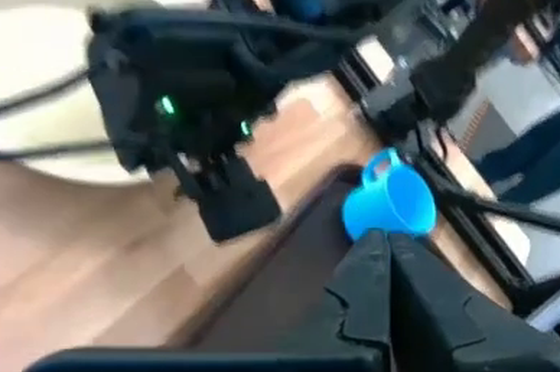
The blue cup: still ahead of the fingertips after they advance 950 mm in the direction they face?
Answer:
No.
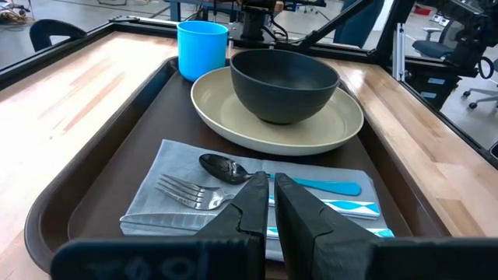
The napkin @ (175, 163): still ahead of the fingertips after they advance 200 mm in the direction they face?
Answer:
No.
